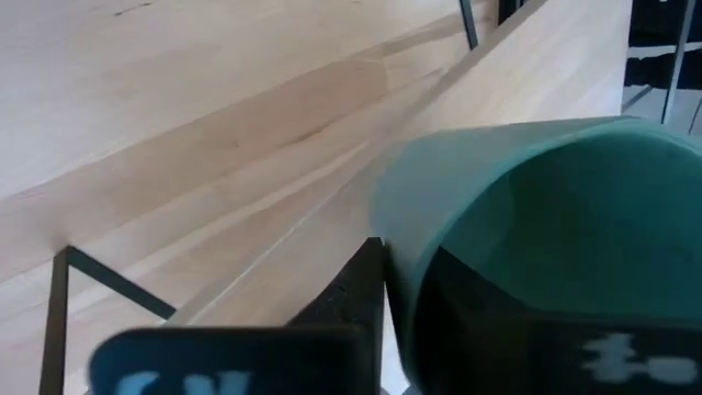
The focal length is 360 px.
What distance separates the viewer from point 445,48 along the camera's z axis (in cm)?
35.8

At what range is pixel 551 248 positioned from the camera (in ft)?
0.46

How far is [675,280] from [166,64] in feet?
0.90

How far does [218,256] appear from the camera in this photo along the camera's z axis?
0.988ft

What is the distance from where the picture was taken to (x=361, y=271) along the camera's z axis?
0.08 meters

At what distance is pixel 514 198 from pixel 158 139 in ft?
0.73

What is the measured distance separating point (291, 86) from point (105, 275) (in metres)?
0.20

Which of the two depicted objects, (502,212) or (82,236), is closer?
(502,212)

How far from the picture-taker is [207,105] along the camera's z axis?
252 millimetres

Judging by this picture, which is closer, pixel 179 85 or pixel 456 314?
pixel 456 314

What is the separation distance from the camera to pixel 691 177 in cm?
9.6

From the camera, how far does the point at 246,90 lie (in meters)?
0.26

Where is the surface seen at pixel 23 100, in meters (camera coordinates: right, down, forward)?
(-0.181, -0.054, 0.195)

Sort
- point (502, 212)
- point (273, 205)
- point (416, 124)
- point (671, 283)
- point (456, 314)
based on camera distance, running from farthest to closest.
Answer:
point (273, 205)
point (416, 124)
point (502, 212)
point (671, 283)
point (456, 314)

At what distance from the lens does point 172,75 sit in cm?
23.2

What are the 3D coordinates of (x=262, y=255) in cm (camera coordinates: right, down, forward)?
(-3.7, 2.5, 15.0)

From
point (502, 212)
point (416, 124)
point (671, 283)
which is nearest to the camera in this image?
point (671, 283)

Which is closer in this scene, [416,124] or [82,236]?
[416,124]

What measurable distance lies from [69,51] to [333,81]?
0.585ft

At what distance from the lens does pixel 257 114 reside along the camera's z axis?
27.4 centimetres

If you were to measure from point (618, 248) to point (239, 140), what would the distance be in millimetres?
242

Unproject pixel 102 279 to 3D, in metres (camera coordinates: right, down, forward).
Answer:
(-0.177, 0.059, 0.253)

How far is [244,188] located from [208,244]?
0.06m
